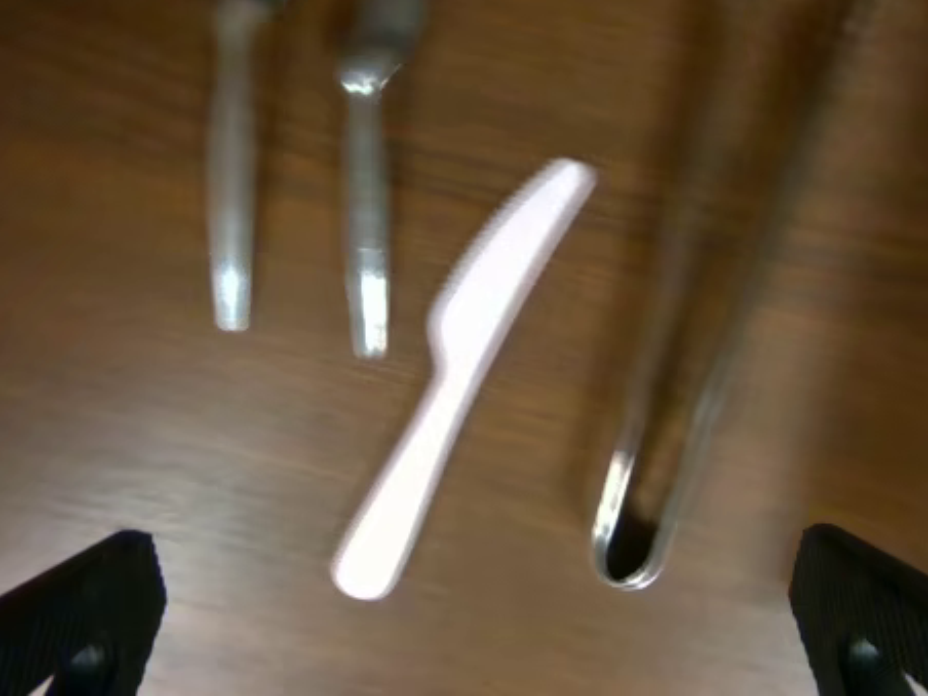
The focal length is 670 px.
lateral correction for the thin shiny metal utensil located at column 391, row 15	Left by 3cm
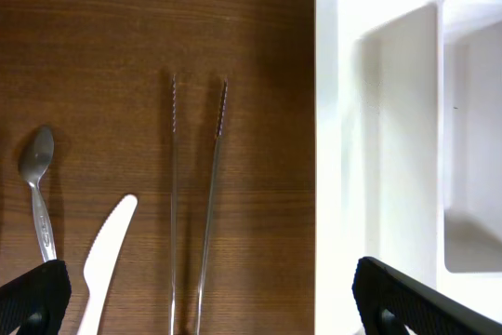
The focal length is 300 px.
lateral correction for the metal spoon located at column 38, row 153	Left by 14cm
